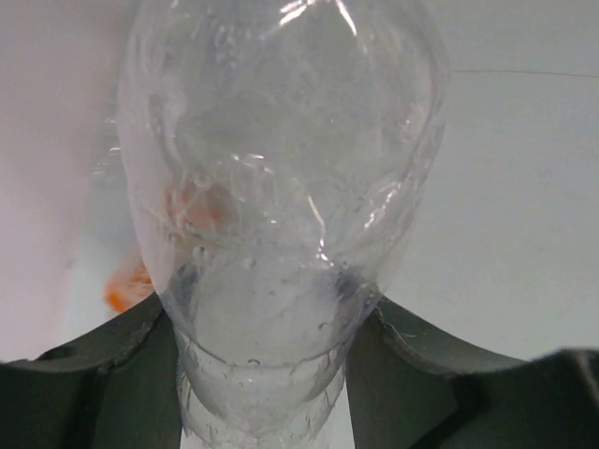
Please tell me the depth of the surface at (x=66, y=312) as seen from the camera. A rough figure will do. Use a full sentence. -> The camera is separated from the surface at (x=66, y=312) by 62 cm.
From the camera, how far is the surface at (x=56, y=93)? A rough figure will do. Use a full sentence. -> The depth of the surface at (x=56, y=93) is 56 cm.
In this picture, how far from the camera is the surface at (x=94, y=55)? A rough figure will do. Use a full sentence. -> From the lens, the surface at (x=94, y=55) is about 59 cm away.
Estimate the distance between the camera and the surface at (x=588, y=289). A rough figure will do. Use a full sentence. -> From the viewpoint of this photo, the surface at (x=588, y=289) is 25 cm away.
